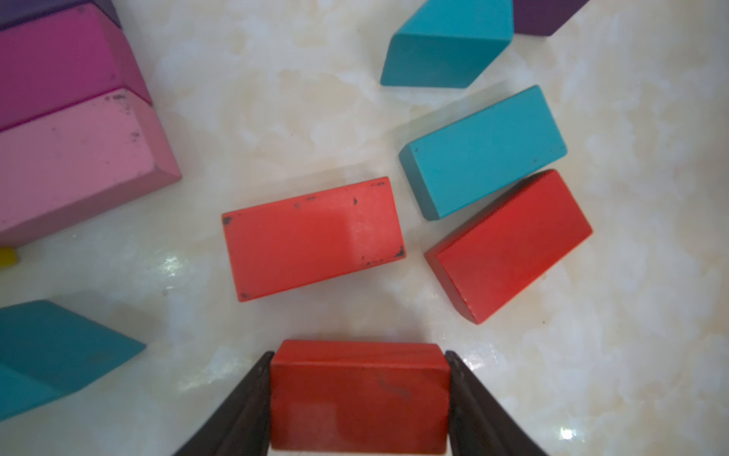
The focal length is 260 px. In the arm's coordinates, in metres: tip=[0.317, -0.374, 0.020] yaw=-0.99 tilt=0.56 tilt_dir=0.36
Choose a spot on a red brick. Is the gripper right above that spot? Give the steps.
Red brick: pixel (360, 403)
Where the gripper would land: (361, 366)
Gap right in the image ≈ -0.002 m
Gap up in the image ≈ -0.003 m
Image right, in the arm's axes = (cos(yaw), sin(yaw)) = (cos(-0.99), sin(-0.99)) = (0.549, -0.836)
Image up, in the arm's axes = (-sin(yaw), cos(yaw)) = (0.836, 0.549)
Move = gap right · image right + gap up · image up = -0.002 · (0.549, -0.836) + (-0.003) · (0.836, 0.549) = (-0.004, 0.000) m
Goal = tip + move = (0.317, -0.374) + (-0.004, 0.000) = (0.313, -0.374) m
Length of the move = √((-0.004)² + 0.000²) = 0.004 m
Lined up (within 0.02 m)? 0.004 < 0.02, so yes
